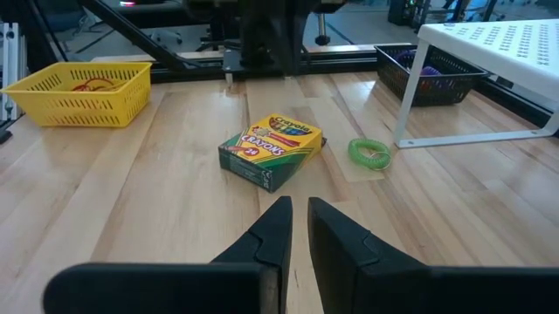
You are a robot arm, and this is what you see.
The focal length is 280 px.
### By how much should the gripper move forward to bring its tips level with the yellow basket at (55, 105)? A rough figure will do.
264 millimetres

### What forward distance along the tool axis separates the fingertips from the box at (265, 153)? A rough figure will do.
171 millimetres

### L/R offset to the box at (265, 153) from the tips? A rough figure will do.
Left by 23 millimetres

### What's the left-right separation from the fingertips to the yellow basket at (55, 105)? A rough figure will do.
Left by 294 millimetres

